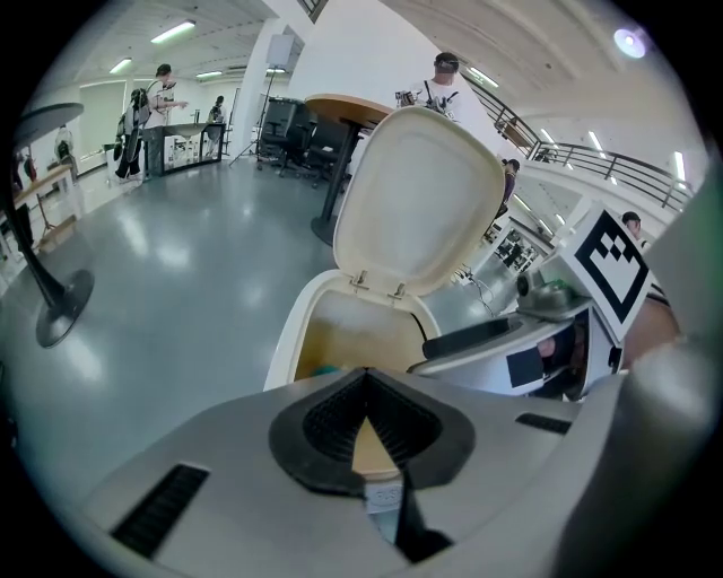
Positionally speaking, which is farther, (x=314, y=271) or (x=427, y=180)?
(x=314, y=271)

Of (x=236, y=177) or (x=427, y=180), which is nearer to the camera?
(x=427, y=180)

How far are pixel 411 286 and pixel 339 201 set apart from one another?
184.1 centimetres

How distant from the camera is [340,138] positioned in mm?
1768

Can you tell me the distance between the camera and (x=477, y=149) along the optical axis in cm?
13.7

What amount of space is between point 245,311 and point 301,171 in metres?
2.177

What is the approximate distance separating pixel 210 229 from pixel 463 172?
1.191 m

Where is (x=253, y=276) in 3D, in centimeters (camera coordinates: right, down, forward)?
(-48.4, -4.9, 69.0)

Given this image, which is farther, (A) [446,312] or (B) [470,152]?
(A) [446,312]

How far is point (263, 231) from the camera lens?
0.927 m

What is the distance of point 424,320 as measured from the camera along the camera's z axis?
10.64 inches

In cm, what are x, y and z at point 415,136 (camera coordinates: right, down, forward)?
(5.5, -15.5, 13.7)

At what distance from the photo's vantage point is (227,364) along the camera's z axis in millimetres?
428

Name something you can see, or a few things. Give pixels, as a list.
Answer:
- round wooden-topped table (353,110)
- railing (616,165)

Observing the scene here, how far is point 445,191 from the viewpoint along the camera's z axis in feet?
0.581

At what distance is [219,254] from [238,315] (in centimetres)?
38.9

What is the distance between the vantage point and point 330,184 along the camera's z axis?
1112 millimetres

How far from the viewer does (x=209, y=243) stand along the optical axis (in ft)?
2.329
